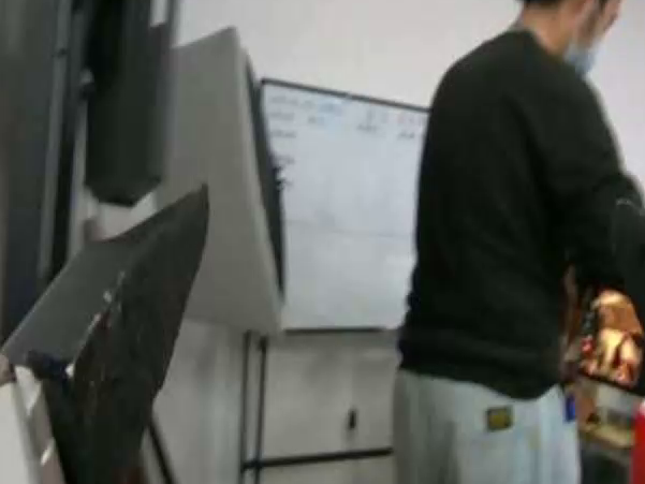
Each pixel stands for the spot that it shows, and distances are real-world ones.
The estimated distance from the spot at pixel (214, 378) to the spot at pixel (633, 10) is 3.11 m.
Seen from the camera, the spot at pixel (214, 378) lies at a depth of 2.66 m.
The real-world distance between the spot at pixel (372, 347) and the spot at pixel (350, 264) is approximately 0.45 m.
Taking depth into account, the spot at pixel (308, 265) and the spot at pixel (225, 296) are 0.93 m apart.
